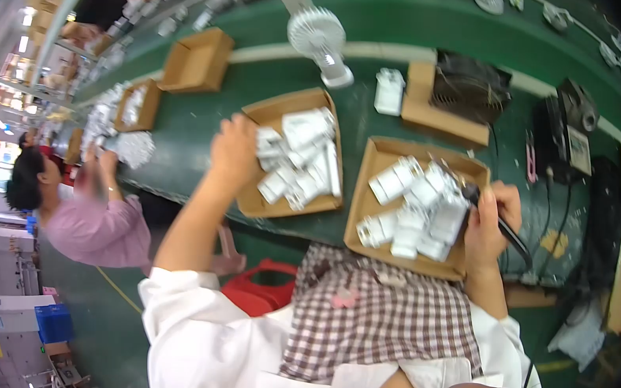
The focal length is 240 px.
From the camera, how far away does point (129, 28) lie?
114.2 centimetres

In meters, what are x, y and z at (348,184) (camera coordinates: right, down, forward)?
(0.070, -0.018, 0.443)

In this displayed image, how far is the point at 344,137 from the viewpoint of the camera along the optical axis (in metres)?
0.46

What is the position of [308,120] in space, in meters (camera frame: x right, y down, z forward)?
(-0.003, -0.142, 0.452)

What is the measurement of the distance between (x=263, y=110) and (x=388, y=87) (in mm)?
256

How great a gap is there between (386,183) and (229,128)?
0.958 ft

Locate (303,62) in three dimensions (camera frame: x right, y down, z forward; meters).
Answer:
(-0.012, -0.351, 0.585)

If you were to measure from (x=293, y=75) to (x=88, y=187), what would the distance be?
0.83 metres

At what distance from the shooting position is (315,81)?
1.982 ft

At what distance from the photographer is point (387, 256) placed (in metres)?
0.39

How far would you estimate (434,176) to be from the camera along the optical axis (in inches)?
14.78

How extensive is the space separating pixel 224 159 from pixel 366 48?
38.4 centimetres

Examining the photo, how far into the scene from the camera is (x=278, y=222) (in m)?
0.49

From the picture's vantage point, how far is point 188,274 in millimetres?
303

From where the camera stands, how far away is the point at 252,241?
1325 millimetres

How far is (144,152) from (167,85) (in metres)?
0.24

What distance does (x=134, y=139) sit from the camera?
677 millimetres

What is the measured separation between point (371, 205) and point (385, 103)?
0.649 feet
